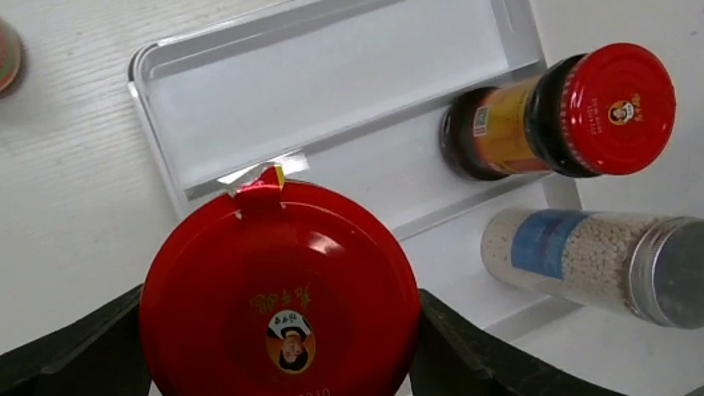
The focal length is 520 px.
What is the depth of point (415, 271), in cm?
38.7
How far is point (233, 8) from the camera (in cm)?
34.7
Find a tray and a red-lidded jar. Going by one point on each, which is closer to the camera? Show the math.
Tray: at (332, 85), depth ≈ 35.9 cm
Red-lidded jar: at (598, 116), depth ≈ 25.5 cm
Compare the depths: 25.5 < 35.9
Closer: red-lidded jar
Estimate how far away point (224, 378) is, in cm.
11.9
